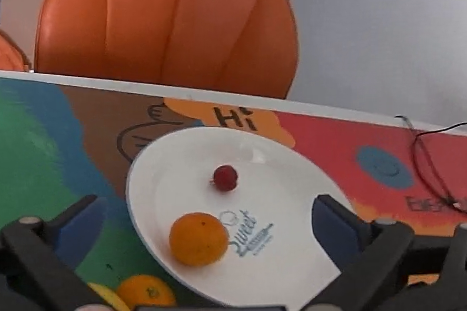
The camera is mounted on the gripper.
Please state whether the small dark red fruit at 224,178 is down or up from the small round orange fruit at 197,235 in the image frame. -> up
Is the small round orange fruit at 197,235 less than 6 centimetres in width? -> yes
